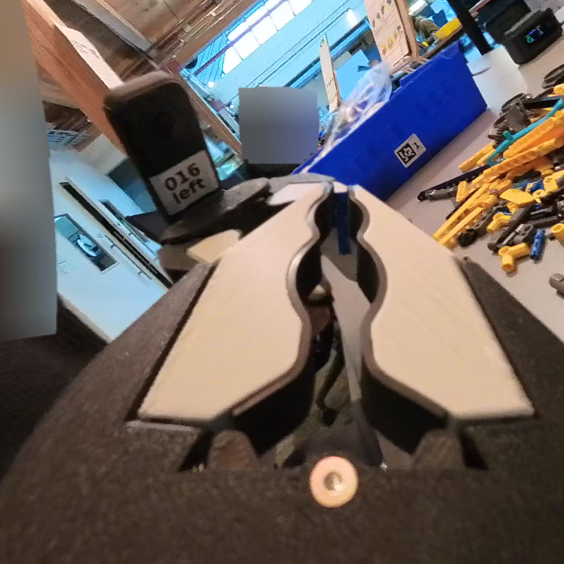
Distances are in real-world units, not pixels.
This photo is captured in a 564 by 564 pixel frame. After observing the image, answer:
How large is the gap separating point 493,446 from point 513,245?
212mm

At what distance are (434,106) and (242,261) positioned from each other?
516 mm

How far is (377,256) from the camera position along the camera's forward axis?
9.7 cm

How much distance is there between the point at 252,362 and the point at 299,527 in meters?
0.029

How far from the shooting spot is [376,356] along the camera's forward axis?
0.074 meters

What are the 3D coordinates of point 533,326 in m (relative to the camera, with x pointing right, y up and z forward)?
(0.050, -0.009, 0.075)

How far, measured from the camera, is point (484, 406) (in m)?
0.064

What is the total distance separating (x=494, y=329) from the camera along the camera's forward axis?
0.075 m

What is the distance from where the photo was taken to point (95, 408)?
0.074m

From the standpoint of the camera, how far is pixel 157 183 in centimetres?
25.7

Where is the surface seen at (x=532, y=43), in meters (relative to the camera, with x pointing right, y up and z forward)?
(0.392, 0.372, 0.535)

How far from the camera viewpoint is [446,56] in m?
0.505

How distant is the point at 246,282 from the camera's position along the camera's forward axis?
9.4 cm

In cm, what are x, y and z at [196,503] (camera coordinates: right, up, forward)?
(-1.0, -2.7, 5.7)

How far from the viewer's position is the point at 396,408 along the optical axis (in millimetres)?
72
